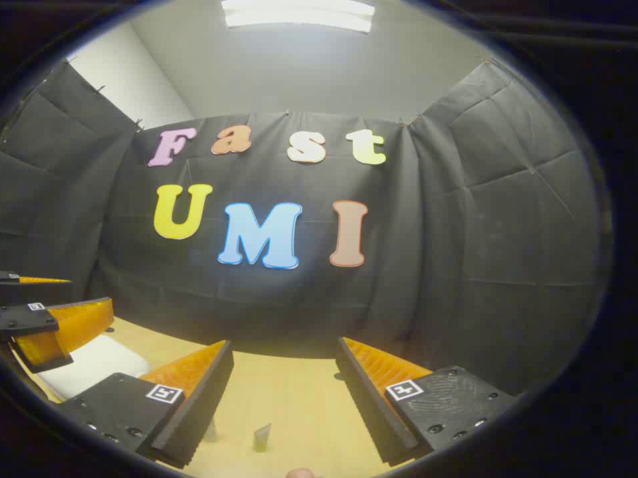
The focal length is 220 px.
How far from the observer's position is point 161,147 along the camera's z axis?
33.71 inches

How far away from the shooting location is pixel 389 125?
3.321 ft

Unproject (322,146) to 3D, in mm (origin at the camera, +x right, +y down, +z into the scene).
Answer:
(33, -506, 928)

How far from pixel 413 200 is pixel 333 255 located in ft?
1.54

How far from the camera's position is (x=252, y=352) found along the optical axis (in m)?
0.72

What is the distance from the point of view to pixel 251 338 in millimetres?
734

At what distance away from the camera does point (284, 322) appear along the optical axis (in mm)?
762

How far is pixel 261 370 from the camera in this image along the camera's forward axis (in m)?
0.52

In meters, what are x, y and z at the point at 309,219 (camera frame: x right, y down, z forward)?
(-0.038, -0.090, 0.847)

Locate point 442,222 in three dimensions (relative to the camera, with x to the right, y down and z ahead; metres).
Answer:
(0.517, -0.078, 0.758)

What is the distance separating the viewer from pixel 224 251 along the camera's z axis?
0.79 m

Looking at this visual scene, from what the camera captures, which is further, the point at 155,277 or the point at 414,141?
the point at 414,141

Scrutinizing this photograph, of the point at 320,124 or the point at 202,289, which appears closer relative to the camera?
the point at 202,289

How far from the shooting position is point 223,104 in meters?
1.82

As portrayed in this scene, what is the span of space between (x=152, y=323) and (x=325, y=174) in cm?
114.1

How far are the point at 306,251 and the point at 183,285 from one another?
21.89 inches

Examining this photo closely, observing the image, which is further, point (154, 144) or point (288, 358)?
point (154, 144)

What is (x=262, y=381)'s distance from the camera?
46.2cm

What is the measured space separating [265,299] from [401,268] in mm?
574

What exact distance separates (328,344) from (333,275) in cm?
33.4

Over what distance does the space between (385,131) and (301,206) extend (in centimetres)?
71.5
